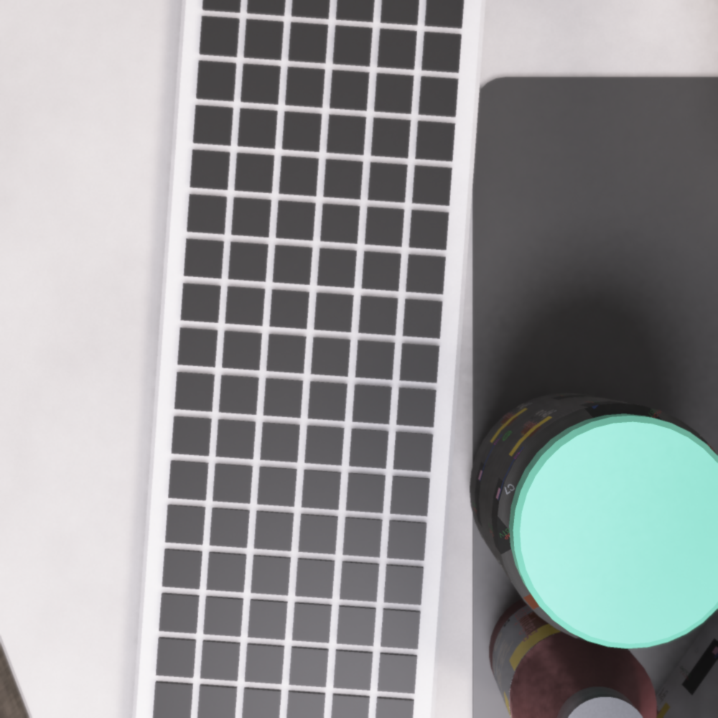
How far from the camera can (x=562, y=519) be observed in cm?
41.0

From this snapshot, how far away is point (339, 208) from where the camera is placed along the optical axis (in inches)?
20.80

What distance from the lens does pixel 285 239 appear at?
0.531 meters

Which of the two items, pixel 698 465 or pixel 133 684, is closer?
pixel 698 465

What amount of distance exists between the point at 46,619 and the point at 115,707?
49 mm

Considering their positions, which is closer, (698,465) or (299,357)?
(698,465)

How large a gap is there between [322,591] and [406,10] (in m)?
0.250

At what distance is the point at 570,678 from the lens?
0.442 metres

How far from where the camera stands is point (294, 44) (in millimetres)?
528

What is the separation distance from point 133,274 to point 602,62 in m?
0.226

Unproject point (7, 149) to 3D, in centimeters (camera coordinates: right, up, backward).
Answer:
(-15.4, 9.2, -54.5)

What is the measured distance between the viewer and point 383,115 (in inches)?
20.91

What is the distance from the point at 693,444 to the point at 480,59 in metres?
0.207

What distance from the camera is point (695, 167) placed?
1.781ft

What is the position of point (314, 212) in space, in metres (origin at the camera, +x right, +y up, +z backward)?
(-0.019, 0.063, -0.528)

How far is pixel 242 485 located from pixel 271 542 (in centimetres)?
2.8

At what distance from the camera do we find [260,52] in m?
0.528

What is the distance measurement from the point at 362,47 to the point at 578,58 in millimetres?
96

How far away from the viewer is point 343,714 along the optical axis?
1.738ft

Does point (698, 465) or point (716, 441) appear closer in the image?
point (698, 465)

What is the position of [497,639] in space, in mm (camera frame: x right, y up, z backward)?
(59, -119, -527)
